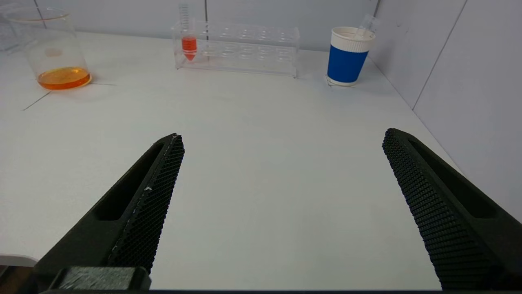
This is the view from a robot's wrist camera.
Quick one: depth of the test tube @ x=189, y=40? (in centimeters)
49.8 centimeters
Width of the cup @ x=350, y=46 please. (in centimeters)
6.3 centimeters
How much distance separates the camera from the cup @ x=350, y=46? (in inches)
17.9 inches
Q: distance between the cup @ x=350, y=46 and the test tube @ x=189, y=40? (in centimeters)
29.4 centimeters
